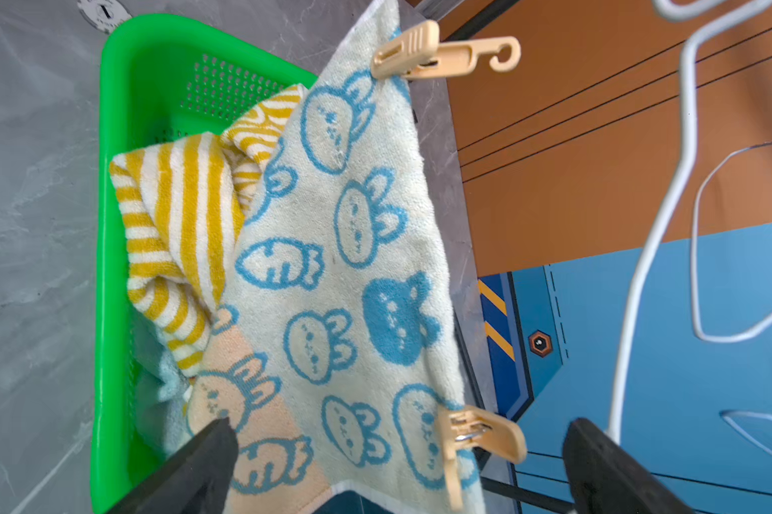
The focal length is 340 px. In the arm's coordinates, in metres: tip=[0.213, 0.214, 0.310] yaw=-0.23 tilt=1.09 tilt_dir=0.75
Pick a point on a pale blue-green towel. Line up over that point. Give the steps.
Pale blue-green towel: pixel (166, 368)
Spot straight below the gripper: (156, 401)
Error right in the picture ≈ 0.001 m
Error up in the picture ≈ 0.024 m
Picture right, in the arm's axes = (cos(yaw), sin(yaw)) = (cos(-0.23), sin(-0.23)) = (0.974, -0.228)
Picture up, in the arm's axes = (-sin(yaw), cos(yaw)) = (0.228, 0.974)
Move = error right × picture right + error up × picture up = 0.001 × (0.974, -0.228) + 0.024 × (0.228, 0.974) = (0.006, 0.023) m
New position = tip + move = (0.213, 0.214) + (0.006, 0.023) = (0.219, 0.237) m
Length of the move = √(0.006² + 0.023²) = 0.024 m
Lined up already (within 0.02 m)? 0.024 ≥ 0.02, so no
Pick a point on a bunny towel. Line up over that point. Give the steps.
Bunny towel: pixel (345, 264)
Spot straight below the gripper: (156, 401)
Error right in the picture ≈ 0.042 m
Error up in the picture ≈ 0.078 m
Picture right, in the arm's axes = (cos(yaw), sin(yaw)) = (cos(-0.23), sin(-0.23)) = (0.974, -0.228)
Picture up, in the arm's axes = (-sin(yaw), cos(yaw)) = (0.228, 0.974)
Move = error right × picture right + error up × picture up = 0.042 × (0.974, -0.228) + 0.078 × (0.228, 0.974) = (0.059, 0.066) m
New position = tip + move = (0.213, 0.214) + (0.059, 0.066) = (0.272, 0.280) m
Length of the move = √(0.059² + 0.066²) = 0.089 m
Lined up already (within 0.02 m)? 0.089 ≥ 0.02, so no
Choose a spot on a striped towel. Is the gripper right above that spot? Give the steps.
Striped towel: pixel (179, 222)
Spot straight below the gripper: (156, 401)
Error right in the picture ≈ -0.032 m, after correcting for the viewing angle (in raw pixels, the point is right of the landing spot)
Error up in the picture ≈ 0.105 m
Picture right, in the arm's axes = (cos(yaw), sin(yaw)) = (cos(-0.23), sin(-0.23)) = (0.974, -0.228)
Picture up, in the arm's axes = (-sin(yaw), cos(yaw)) = (0.228, 0.974)
Move = error right × picture right + error up × picture up = -0.032 × (0.974, -0.228) + 0.105 × (0.228, 0.974) = (-0.007, 0.110) m
New position = tip + move = (0.213, 0.214) + (-0.007, 0.110) = (0.206, 0.324) m
Length of the move = √((-0.007)² + 0.110²) = 0.110 m
Lined up (within 0.02 m)? 0.110 ≥ 0.02, so no
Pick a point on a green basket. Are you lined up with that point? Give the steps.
Green basket: pixel (111, 212)
Spot straight below the gripper: (156, 401)
Error right in the picture ≈ -0.065 m
Error up in the picture ≈ 0.107 m
Picture right, in the arm's axes = (cos(yaw), sin(yaw)) = (cos(-0.23), sin(-0.23)) = (0.974, -0.228)
Picture up, in the arm's axes = (-sin(yaw), cos(yaw)) = (0.228, 0.974)
Move = error right × picture right + error up × picture up = -0.065 × (0.974, -0.228) + 0.107 × (0.228, 0.974) = (-0.039, 0.119) m
New position = tip + move = (0.213, 0.214) + (-0.039, 0.119) = (0.174, 0.333) m
Length of the move = √((-0.039)² + 0.119²) = 0.125 m
Lined up (within 0.02 m)? 0.125 ≥ 0.02, so no
